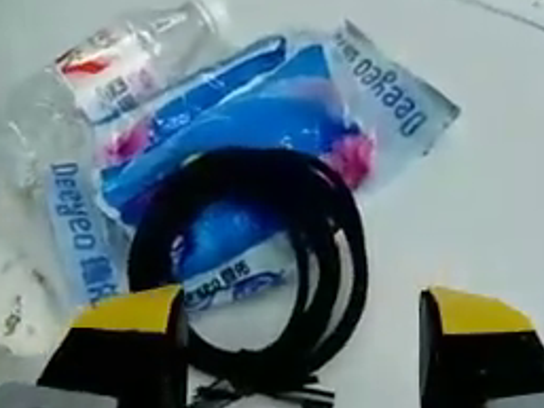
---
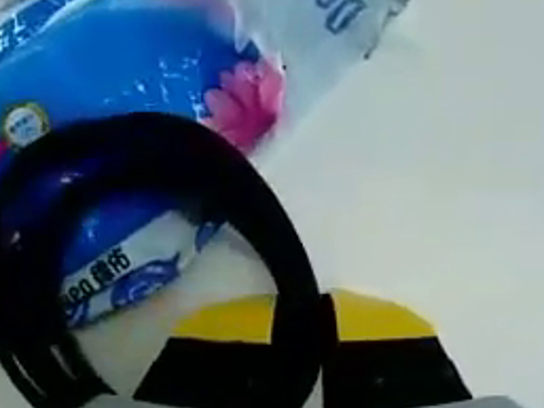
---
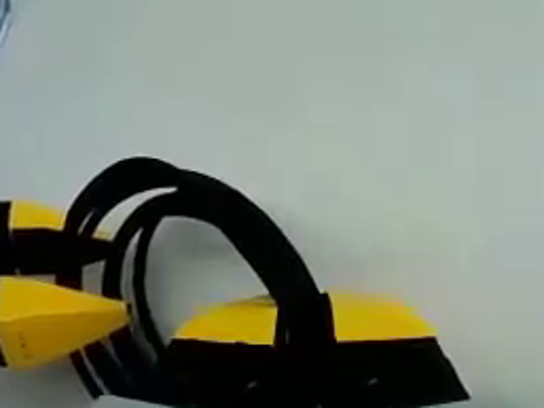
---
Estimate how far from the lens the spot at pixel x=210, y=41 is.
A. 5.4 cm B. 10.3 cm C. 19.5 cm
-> C.
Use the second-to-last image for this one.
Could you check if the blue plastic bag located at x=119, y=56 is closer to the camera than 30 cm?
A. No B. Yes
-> B.
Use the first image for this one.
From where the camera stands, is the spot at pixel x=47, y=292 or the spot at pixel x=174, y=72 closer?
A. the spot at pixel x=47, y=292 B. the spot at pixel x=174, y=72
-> A.
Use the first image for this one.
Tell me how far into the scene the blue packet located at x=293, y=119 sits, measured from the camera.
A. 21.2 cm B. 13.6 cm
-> A.
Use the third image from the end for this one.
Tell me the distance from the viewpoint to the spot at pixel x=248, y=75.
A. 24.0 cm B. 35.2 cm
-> A.
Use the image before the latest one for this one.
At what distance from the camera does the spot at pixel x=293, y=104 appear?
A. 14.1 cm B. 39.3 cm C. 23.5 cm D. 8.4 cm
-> A.
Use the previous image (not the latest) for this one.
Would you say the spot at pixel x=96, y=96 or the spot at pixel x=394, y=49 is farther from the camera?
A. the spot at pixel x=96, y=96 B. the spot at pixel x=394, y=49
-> B.
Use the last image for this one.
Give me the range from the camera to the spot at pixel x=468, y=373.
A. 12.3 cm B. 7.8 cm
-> A.
